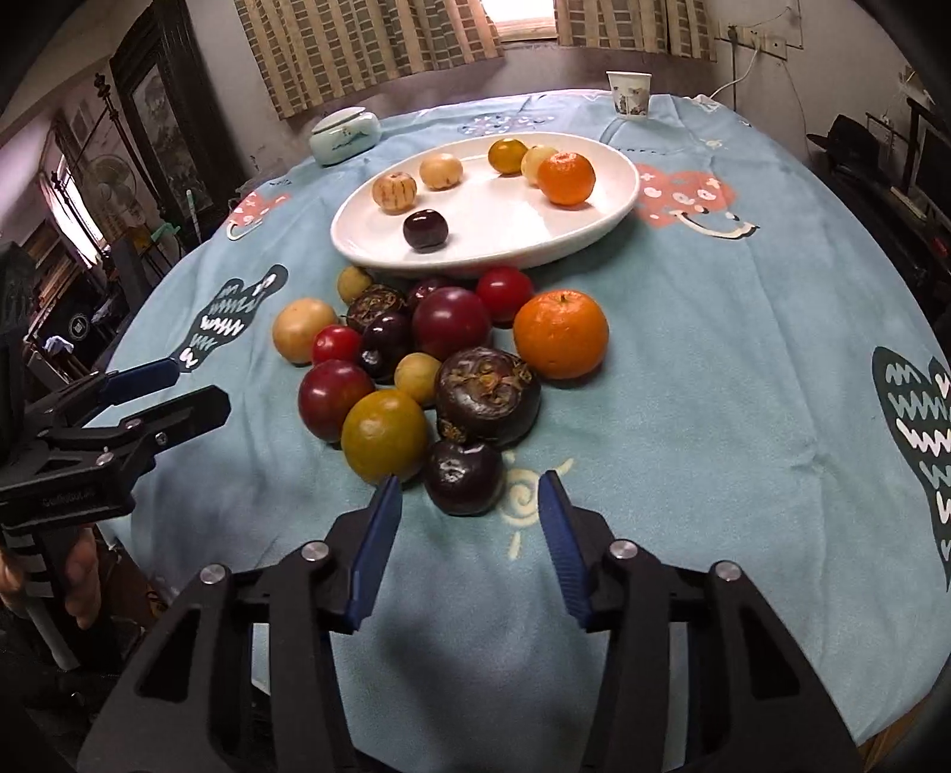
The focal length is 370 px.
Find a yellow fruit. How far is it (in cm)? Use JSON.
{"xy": [385, 436], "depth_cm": 14.0}
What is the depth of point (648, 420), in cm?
14.8
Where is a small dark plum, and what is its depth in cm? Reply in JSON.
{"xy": [464, 485], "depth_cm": 13.2}
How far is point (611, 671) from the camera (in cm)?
4.5
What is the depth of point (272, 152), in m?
1.218
